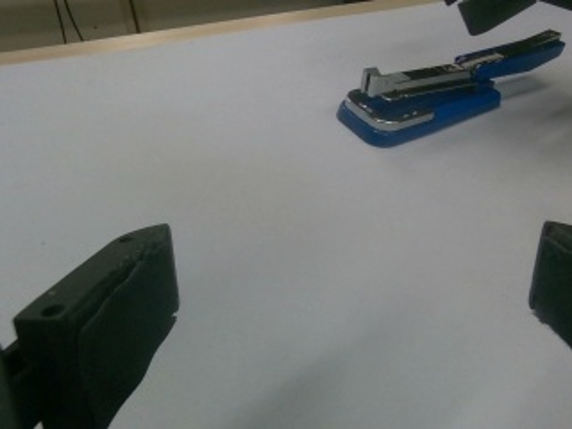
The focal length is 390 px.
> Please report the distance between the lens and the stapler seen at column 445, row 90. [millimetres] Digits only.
278
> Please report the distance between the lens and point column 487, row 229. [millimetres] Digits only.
204
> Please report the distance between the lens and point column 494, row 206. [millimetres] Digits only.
218
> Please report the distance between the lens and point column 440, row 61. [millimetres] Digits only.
367
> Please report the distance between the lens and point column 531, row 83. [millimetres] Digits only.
338
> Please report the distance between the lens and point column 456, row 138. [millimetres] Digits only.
269
